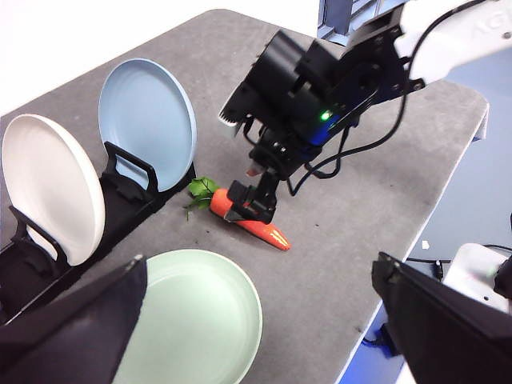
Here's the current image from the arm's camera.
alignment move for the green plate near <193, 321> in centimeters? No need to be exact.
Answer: Left by 9 cm and down by 24 cm.
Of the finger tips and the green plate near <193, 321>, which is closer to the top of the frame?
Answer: The finger tips.
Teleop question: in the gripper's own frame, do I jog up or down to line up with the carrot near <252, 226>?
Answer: Down.
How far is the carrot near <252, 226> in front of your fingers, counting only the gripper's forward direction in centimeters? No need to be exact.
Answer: 36 cm.
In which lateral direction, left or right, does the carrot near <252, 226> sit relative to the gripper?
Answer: Left.
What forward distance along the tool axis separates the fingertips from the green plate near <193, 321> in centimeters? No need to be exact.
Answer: 25 cm.
